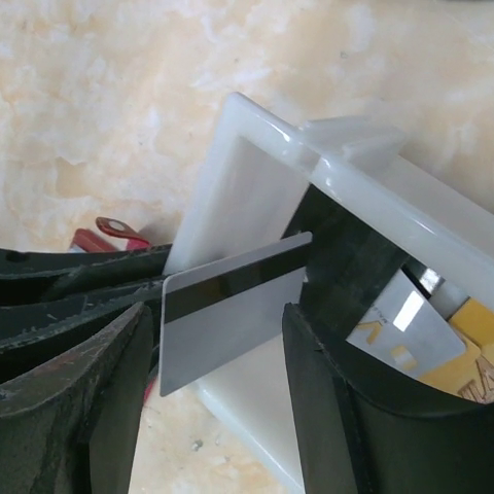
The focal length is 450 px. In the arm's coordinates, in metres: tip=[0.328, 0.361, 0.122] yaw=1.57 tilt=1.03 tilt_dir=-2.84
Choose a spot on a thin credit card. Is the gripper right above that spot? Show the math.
Thin credit card: at (228, 295)
Where the gripper would land: (271, 306)
Gap right in the picture ≈ -0.009 m
Gap up in the picture ≈ 0.005 m
Picture right, in the arm's axes = (cos(yaw), sin(yaw)) = (cos(1.57), sin(1.57)) = (0.001, 1.000)
Picture up, in the arm's axes = (-sin(yaw), cos(yaw)) = (-1.000, 0.001)
Move = gap right × picture right + gap up × picture up = -0.009 × (0.001, 1.000) + 0.005 × (-1.000, 0.001) = (-0.005, -0.009) m
New position = tip + move = (0.328, 0.361) + (-0.005, -0.009) = (0.323, 0.352) m
Length of the move = √((-0.005)² + (-0.009)²) = 0.010 m
Lined up (within 0.02 m)? 0.010 < 0.02, so yes
